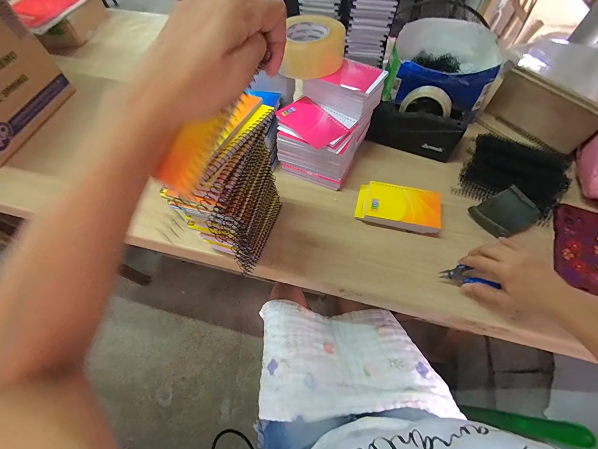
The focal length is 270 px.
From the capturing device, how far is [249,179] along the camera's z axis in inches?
14.34

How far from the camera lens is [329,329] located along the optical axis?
637 mm

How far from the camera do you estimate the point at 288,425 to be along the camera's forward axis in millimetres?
483

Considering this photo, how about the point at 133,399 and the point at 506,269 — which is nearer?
the point at 506,269

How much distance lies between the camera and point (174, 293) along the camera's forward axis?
1416 millimetres

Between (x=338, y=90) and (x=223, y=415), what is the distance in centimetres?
130.3

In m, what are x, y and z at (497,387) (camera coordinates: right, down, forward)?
(0.606, 0.496, 0.837)

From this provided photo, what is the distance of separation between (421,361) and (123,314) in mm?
1437

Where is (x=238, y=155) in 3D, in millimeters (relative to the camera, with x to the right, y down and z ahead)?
(-69, -79, 310)

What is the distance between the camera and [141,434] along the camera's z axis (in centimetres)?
112.7

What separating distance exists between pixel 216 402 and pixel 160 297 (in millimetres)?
581

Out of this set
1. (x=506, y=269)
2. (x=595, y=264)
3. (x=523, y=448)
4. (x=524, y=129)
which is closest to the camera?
(x=523, y=448)

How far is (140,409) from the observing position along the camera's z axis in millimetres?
1163

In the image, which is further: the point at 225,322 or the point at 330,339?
the point at 225,322

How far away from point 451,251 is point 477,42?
0.540 metres

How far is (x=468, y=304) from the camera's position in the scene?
0.447 meters

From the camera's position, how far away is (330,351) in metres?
0.588

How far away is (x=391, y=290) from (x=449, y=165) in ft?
1.049

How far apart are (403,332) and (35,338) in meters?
0.604

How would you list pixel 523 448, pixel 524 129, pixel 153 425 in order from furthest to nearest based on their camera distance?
1. pixel 153 425
2. pixel 524 129
3. pixel 523 448

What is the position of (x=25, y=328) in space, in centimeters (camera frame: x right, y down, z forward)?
(-16.6, 6.3, 16.5)

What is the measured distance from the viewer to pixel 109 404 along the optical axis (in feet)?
3.831

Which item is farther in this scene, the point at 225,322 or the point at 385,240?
the point at 225,322
